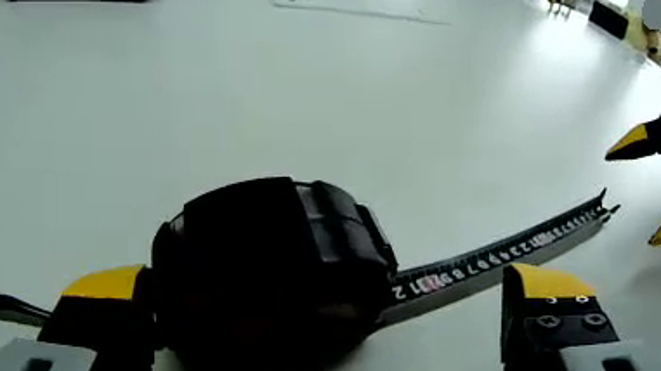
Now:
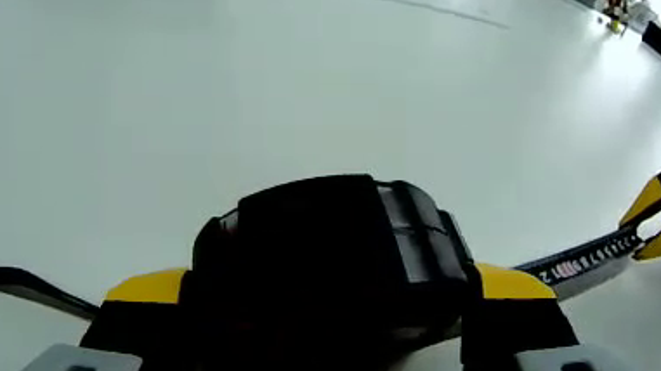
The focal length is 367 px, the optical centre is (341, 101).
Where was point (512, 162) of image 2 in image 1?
[461, 155]
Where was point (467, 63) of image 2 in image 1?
[410, 64]
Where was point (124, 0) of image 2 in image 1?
[71, 36]
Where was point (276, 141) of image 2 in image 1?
[227, 161]
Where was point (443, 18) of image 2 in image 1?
[384, 22]
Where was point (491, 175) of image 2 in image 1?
[441, 171]
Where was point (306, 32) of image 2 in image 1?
[248, 50]
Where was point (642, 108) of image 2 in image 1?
[593, 87]
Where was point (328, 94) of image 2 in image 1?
[274, 110]
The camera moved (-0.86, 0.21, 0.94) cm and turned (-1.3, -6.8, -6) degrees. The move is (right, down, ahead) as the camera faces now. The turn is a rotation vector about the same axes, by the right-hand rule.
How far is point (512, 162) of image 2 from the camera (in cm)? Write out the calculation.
In image 1: (461, 155)
Lens distortion: too large to triangulate
Estimated depth ≈ 26.8 cm
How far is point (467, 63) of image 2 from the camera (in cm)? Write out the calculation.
In image 1: (410, 64)
Lens distortion: small
Without the rotation = (410, 64) rotated by (1.3, 6.8, 6) degrees = (461, 64)
Shift in x = 461 - 467 = -6 px, too small to triangulate
Estimated depth ≈ 39.3 cm
